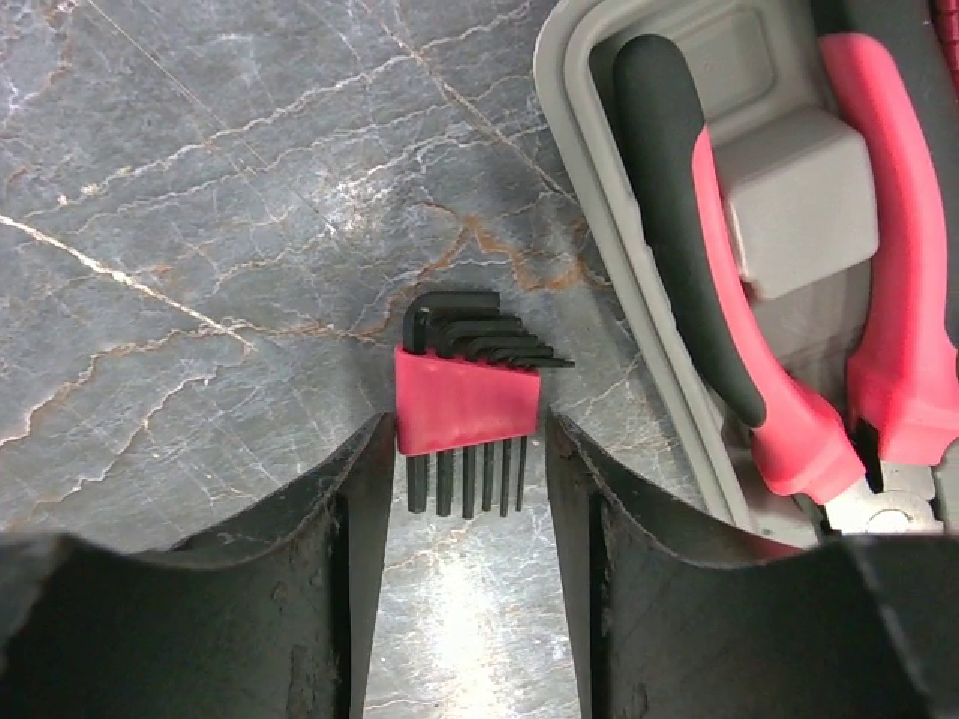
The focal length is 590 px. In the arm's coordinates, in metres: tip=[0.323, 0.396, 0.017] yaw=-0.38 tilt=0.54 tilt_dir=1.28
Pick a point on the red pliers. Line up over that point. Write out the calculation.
Red pliers: pixel (884, 63)
Spot straight below the gripper: (468, 430)
Offset right in the picture ≈ 0.071 m
Offset up in the picture ≈ 0.081 m
Picture right, in the arm's axes = (cos(yaw), sin(yaw)) = (cos(-0.38), sin(-0.38)) = (0.929, -0.371)
Picture up, in the arm's axes = (-sin(yaw), cos(yaw)) = (0.371, 0.929)
Move = offset right × picture right + offset up × picture up = 0.071 × (0.929, -0.371) + 0.081 × (0.371, 0.929) = (0.096, 0.049) m
Goal = tip + move = (0.323, 0.396) + (0.096, 0.049) = (0.419, 0.445) m
Distance to move = √(0.096² + 0.049²) = 0.108 m
Lined up to begin with (within 0.02 m)? 0.108 ≥ 0.02, so no
